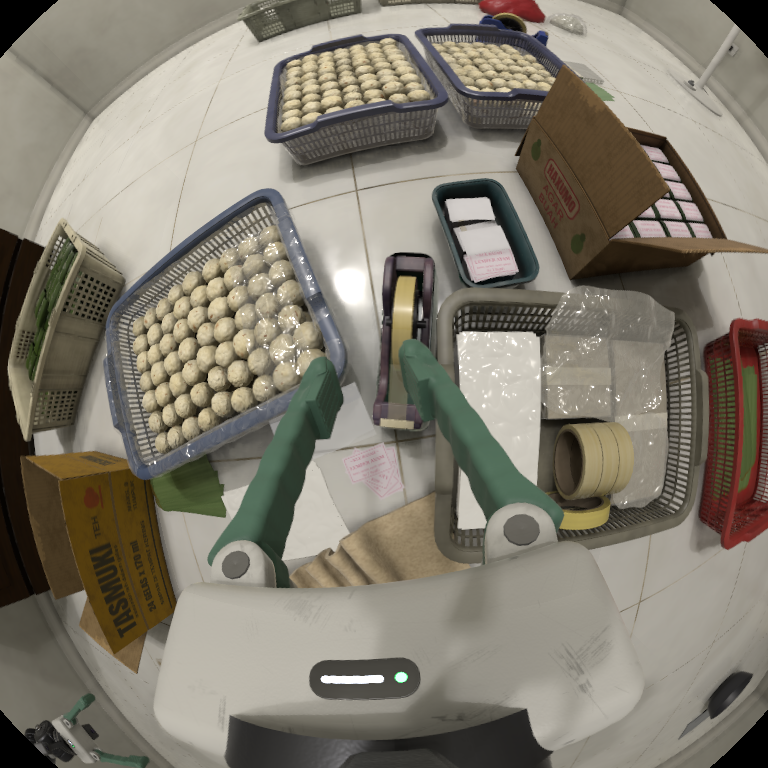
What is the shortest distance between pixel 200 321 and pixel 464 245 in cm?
38.2

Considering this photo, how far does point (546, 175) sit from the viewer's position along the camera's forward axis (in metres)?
0.32

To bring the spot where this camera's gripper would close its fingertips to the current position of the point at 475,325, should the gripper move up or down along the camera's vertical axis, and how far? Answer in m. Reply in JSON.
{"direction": "up", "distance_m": 0.068}

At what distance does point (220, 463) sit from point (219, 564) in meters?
0.42

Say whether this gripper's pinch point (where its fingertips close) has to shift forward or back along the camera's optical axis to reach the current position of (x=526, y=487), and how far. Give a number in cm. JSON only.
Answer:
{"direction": "back", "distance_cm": 10.0}

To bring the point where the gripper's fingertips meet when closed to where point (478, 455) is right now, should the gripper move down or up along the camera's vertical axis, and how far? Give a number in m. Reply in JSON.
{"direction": "down", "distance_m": 0.029}

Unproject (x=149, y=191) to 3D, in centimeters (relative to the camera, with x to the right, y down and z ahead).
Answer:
(-61.9, -50.8, 51.5)

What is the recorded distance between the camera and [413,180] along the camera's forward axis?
418mm

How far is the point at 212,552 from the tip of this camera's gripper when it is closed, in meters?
0.13

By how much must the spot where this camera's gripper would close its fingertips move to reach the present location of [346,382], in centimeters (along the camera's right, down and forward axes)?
(-4.2, 0.4, 22.9)

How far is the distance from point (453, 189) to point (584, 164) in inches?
7.21

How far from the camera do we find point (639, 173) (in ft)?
0.57

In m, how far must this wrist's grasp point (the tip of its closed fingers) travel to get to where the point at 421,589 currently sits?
0.14

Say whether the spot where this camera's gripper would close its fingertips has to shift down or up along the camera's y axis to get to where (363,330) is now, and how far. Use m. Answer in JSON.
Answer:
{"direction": "up", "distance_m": 0.067}

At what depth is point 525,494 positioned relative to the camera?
7.5cm

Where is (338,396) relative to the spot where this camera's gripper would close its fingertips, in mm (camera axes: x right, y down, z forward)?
(-18, 13, -3)

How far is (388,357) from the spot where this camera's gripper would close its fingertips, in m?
0.16

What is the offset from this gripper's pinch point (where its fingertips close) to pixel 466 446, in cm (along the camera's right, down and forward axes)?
(3.7, 2.7, -7.5)

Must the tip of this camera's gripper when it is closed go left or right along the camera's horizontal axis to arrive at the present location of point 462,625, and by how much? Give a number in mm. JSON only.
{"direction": "right", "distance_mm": 22}

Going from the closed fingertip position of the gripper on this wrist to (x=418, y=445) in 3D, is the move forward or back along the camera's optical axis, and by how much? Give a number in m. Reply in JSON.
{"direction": "forward", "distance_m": 0.210}
